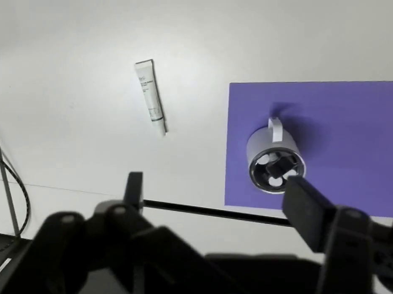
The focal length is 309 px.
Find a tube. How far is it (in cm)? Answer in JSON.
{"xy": [149, 90], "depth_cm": 56.8}
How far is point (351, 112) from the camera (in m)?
0.52
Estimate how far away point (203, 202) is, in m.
0.67
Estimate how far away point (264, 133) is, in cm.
53.4
